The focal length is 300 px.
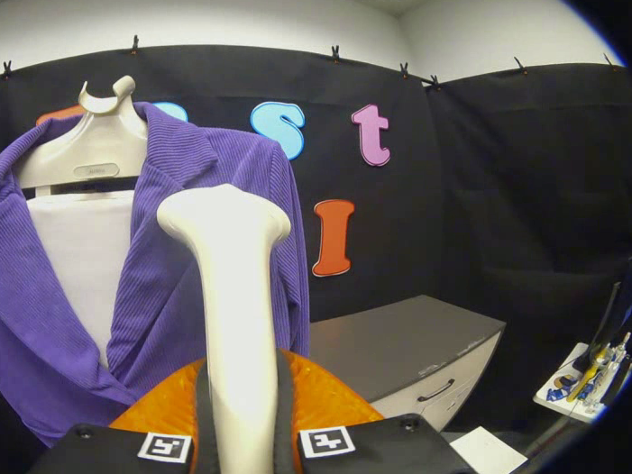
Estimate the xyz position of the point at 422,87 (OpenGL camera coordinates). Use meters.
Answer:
(0.618, 0.881, -1.311)

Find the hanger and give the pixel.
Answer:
(95, 149)

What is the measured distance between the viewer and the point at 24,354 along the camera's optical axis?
0.17 meters

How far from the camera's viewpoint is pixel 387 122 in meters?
1.19

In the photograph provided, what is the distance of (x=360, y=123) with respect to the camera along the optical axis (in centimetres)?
113.0

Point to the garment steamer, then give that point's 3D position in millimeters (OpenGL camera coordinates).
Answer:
[234, 306], at (-31, -32, -112)

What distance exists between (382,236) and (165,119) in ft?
3.45

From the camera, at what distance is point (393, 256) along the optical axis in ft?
4.08

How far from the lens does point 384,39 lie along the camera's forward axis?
1.49m

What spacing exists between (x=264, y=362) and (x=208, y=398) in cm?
2.7

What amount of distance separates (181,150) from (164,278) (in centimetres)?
14.5

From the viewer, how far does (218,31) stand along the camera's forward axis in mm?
920

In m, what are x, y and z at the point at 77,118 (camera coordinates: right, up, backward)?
(-0.271, 0.168, -0.236)

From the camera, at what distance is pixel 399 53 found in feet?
5.05

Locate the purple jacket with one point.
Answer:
(22, 297)

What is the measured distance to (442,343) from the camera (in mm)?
576

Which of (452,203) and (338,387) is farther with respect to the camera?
(452,203)

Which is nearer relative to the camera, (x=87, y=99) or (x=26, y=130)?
(x=87, y=99)

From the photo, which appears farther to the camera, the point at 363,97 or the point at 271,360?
the point at 363,97

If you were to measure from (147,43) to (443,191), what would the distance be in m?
1.52
